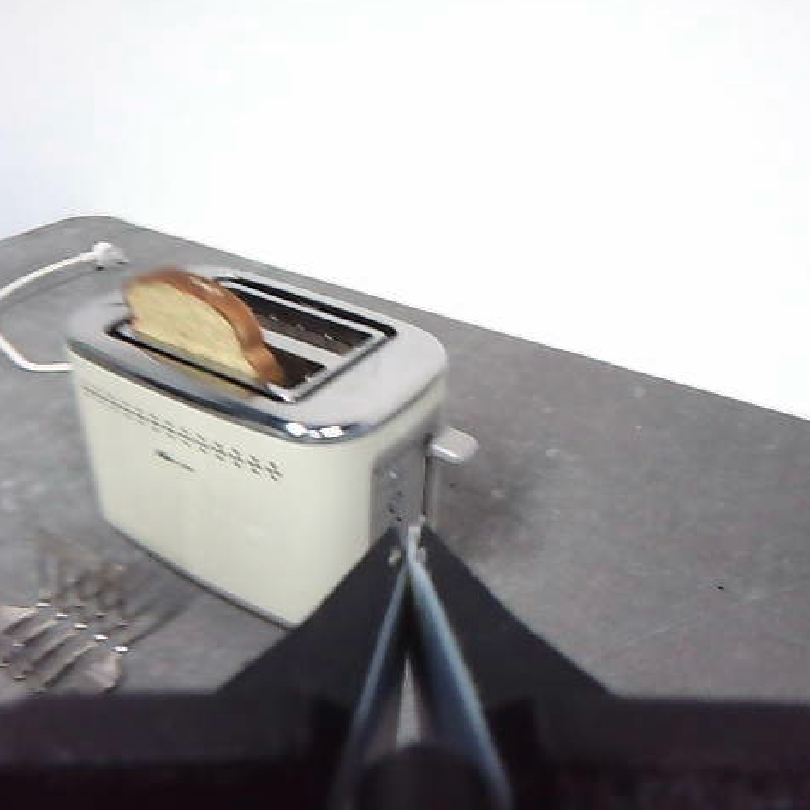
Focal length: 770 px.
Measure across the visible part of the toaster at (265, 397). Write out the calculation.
Physical size ~ 21.5 cm
Opposite edges: (174, 564), (321, 295)
Apparent size = sqrt((321 - 174)**2 + (564 - 295)**2) = 307 px
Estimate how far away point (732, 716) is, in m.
0.057
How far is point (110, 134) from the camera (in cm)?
107.5
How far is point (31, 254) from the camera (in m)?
1.050
